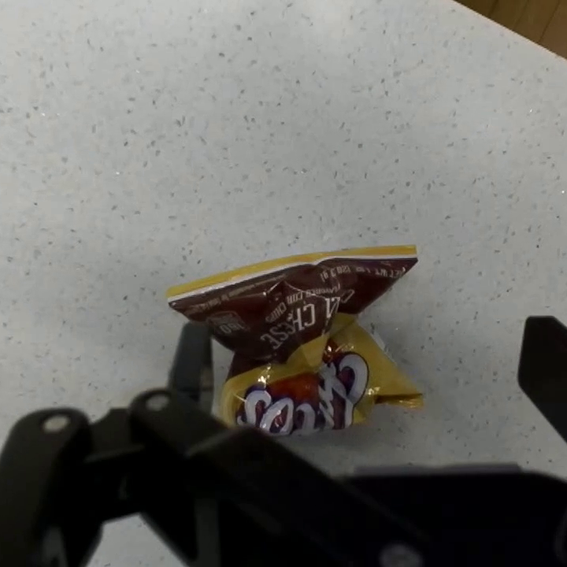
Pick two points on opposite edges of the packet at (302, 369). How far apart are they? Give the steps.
Real size ≈ 8.6 cm
Edge pixels: (290, 256), (310, 431)
Apparent size = √((310 - 290)² + (431 - 256)²) = 176 px
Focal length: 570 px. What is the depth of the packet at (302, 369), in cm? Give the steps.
Depth = focal length · real size / apparent size = 570 · 8.6 / 176 = 27.9 cm
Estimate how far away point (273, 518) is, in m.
0.08
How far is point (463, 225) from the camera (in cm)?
32.8
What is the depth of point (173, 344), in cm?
33.3
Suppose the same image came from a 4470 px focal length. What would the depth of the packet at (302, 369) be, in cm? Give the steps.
Depth = focal length · real size / apparent size = 4470 · 8.6 / 176 = 218.4 cm
